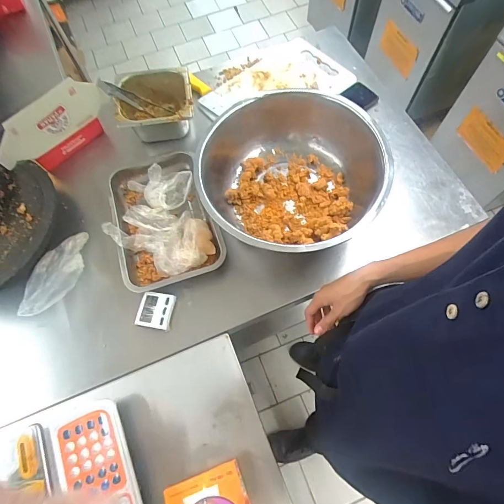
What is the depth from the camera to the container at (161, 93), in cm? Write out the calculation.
Edge pixels: (114, 105), (192, 105)
Physical size parallel to the image plane ≈ 18.9 cm
Size in pixels = 192 - 114 = 78 px
Focal length ≈ 330 px
Depth = focal length · physical size / size in pixels = 330 · 18.9 / 78 = 80.0 cm
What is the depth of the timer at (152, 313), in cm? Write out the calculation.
Edge pixels: (159, 292), (150, 328)
Physical size parallel to the image plane ≈ 7.3 cm
Size in pixels = √((159 - 150)² + (328 - 292)²) = 37 px
Depth = focal length · physical size / size in pixels = 330 · 7.3 / 37 = 65.1 cm
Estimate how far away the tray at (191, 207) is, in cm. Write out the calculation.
Edge pixels: (142, 164), (179, 282)
Physical size parallel to the image plane ≈ 26.7 cm
Size in pixels = √((179 - 142)² + (282 - 164)²) = 124 px
Depth = focal length · physical size / size in pixels = 330 · 26.7 / 124 = 71.1 cm
